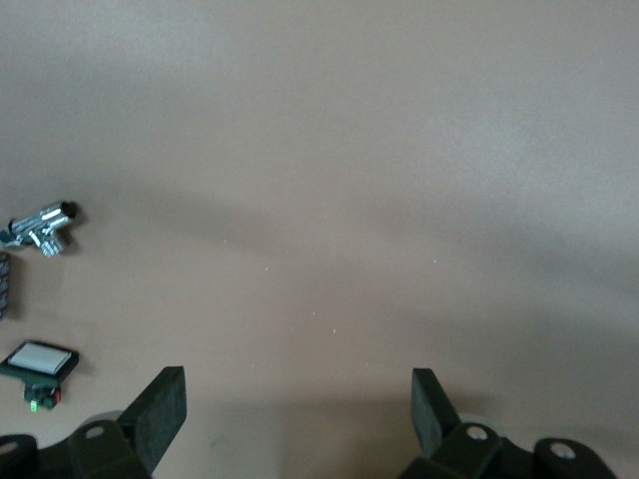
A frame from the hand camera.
What is the distance between the camera and the small silver metal fitting at (42, 229) in centimetres? No need to be exact. Answer: 31 centimeters.
What's the distance between the small silver metal fitting at (42, 229) and the point at (100, 334) in centimetres? No need to be exact. Answer: 11 centimeters.
distance from camera to the point at (556, 127) in centimetres? No need to be exact. Answer: 30 centimeters.
The point at (541, 132) — depth in centimetres? No need to be exact. Answer: 31 centimeters.
Measured from the camera, is the point at (452, 430) farther than the point at (100, 334)? Answer: No.
distance from camera to the point at (620, 282) in centimetres? No need to be exact. Answer: 34 centimeters.
Given 50 centimeters, is the point at (381, 267) nearer the camera than that? Answer: Yes.
